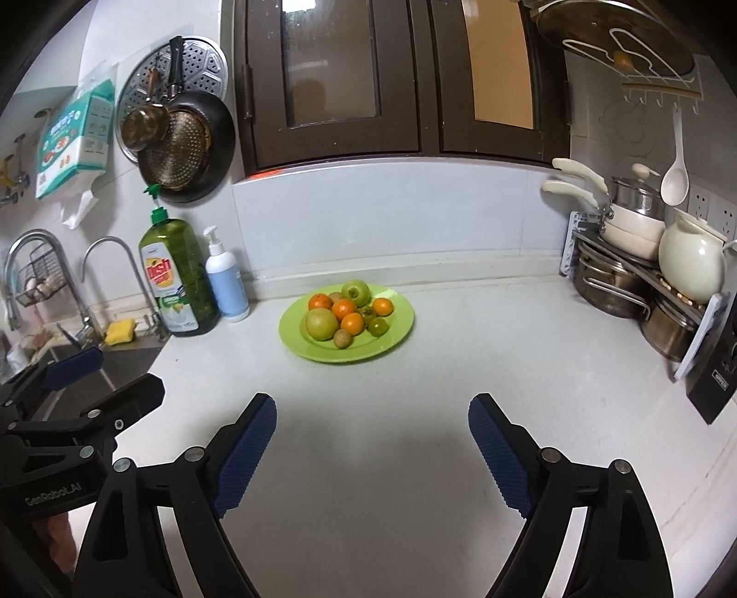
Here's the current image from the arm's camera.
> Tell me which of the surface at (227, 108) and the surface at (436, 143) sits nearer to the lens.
Of the surface at (227, 108) and the surface at (436, 143), nearest the camera position is the surface at (227, 108).
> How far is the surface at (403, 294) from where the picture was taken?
In this image, the depth of the surface at (403, 294) is roughly 22.1 in.
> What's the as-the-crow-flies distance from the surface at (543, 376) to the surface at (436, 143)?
A string stretched from the surface at (543, 376) to the surface at (436, 143) would measure 19.2 in.
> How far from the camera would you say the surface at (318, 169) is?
Along the camera's viewing axis, the surface at (318, 169) is 18.2 in out.
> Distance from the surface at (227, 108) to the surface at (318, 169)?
Straight-line distance, the surface at (318, 169) to the surface at (227, 108): 9.1 in.
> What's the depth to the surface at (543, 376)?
From where the picture was taken, the surface at (543, 376) is about 13.6 in away.
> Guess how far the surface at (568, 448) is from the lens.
The picture puts the surface at (568, 448) at a depth of 9.7 in.
